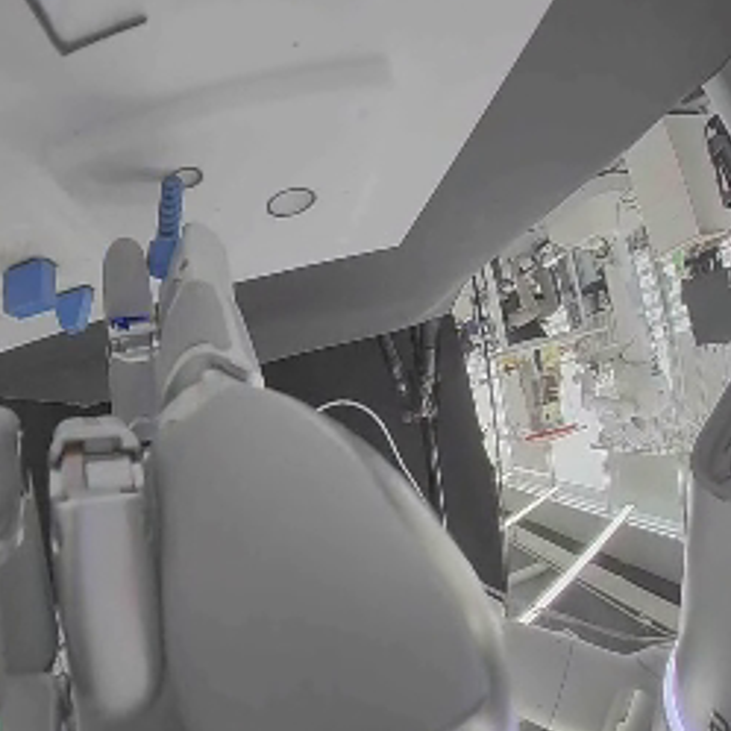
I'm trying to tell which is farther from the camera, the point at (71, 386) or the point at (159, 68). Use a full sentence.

In terms of distance to the camera, between the point at (71, 386) and the point at (159, 68) the larger belongs to the point at (71, 386).

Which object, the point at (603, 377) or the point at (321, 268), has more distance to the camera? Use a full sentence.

Between the point at (603, 377) and the point at (321, 268), the object deeper in the scene is the point at (603, 377).

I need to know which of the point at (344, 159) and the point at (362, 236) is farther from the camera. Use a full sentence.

In this photo, of the point at (344, 159) and the point at (362, 236), the more distant one is the point at (362, 236).

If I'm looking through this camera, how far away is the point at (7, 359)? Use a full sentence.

The camera is separated from the point at (7, 359) by 24.9 cm.

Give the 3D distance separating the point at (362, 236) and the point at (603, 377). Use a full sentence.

The distance separating the point at (362, 236) and the point at (603, 377) is roughly 358.7 cm.

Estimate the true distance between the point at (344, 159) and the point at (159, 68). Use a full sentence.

The actual distance between the point at (344, 159) and the point at (159, 68) is close to 8.4 cm.

